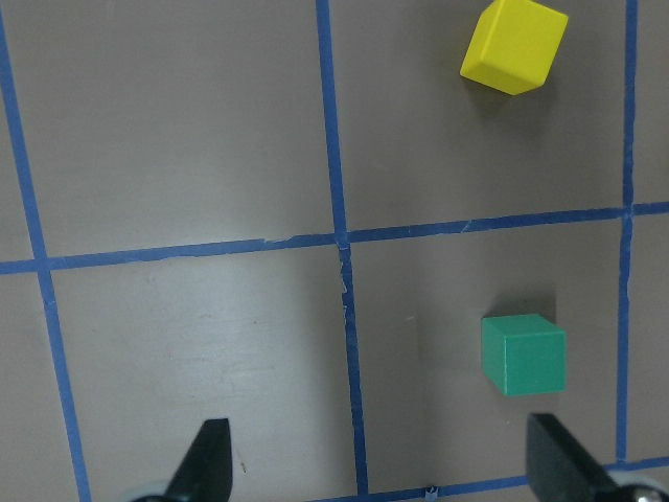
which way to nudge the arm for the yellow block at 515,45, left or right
right

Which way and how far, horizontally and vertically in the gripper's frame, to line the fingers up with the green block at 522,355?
right: 12.6 centimetres, then down: 4.3 centimetres

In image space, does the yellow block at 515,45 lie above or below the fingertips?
above

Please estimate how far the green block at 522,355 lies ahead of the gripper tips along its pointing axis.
20.4 centimetres

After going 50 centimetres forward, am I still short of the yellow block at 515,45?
no

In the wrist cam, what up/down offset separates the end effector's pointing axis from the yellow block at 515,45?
up: 17.9 centimetres

